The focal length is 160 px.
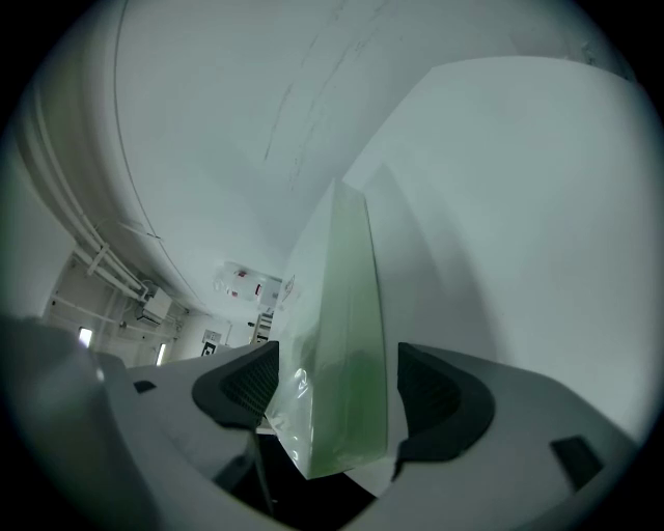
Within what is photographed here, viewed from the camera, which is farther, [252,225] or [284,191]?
[252,225]

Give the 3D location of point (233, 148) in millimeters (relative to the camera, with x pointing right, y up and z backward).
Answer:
(-421, 496, -511)

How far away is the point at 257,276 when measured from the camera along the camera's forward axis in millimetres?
1439

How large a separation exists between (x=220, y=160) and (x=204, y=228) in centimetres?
60.2

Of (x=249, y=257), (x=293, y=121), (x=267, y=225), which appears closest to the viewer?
(x=293, y=121)

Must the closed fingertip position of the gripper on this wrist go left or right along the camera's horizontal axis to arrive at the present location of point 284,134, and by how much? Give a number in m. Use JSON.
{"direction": "left", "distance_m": 0.174}

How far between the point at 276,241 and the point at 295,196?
0.39 m

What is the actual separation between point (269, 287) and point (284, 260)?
39.8 centimetres

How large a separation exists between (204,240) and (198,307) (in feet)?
11.62

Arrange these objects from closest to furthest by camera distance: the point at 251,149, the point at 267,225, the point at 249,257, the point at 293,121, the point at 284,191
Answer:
the point at 293,121
the point at 251,149
the point at 284,191
the point at 267,225
the point at 249,257

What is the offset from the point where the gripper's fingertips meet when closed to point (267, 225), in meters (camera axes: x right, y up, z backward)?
(-0.391, 0.293, -0.787)

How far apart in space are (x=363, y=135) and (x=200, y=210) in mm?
1009

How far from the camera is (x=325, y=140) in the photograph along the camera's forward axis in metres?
0.49

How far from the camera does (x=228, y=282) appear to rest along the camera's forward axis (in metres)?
1.26

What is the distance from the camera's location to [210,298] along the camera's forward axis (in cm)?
230.2

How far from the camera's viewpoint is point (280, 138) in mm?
490

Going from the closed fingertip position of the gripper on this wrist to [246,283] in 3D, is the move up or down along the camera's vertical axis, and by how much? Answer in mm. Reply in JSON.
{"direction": "down", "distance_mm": 119}

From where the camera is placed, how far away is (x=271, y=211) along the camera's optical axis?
799 millimetres

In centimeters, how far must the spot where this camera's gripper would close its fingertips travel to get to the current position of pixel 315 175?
68.0

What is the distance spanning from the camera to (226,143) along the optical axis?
19.18 inches

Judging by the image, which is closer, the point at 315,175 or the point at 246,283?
the point at 315,175

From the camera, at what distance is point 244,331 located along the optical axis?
4463mm

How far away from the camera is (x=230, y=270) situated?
51.92 inches

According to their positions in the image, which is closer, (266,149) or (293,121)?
(293,121)

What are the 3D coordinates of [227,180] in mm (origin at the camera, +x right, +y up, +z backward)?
(-524, 421, -641)

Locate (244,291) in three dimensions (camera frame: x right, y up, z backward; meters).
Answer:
(-0.820, -0.248, -1.331)

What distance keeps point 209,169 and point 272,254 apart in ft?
2.30
